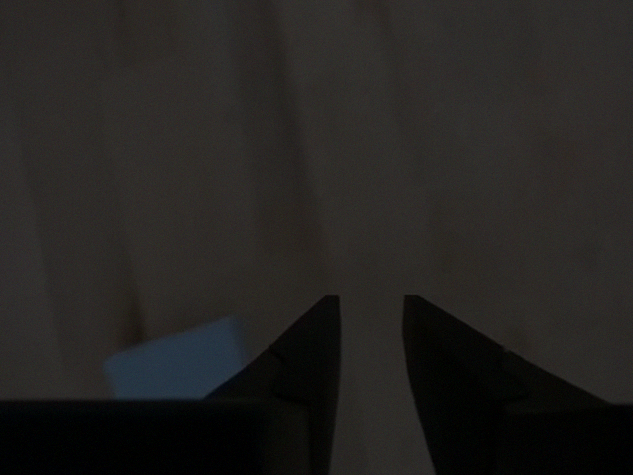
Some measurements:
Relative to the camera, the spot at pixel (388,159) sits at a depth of 0.18 m.
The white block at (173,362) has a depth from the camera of 0.19 m.
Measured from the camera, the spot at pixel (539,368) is 0.07 m away.
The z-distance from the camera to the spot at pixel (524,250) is 0.17 m.
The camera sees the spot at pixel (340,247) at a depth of 0.19 m.
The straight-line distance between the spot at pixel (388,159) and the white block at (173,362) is 0.13 m.
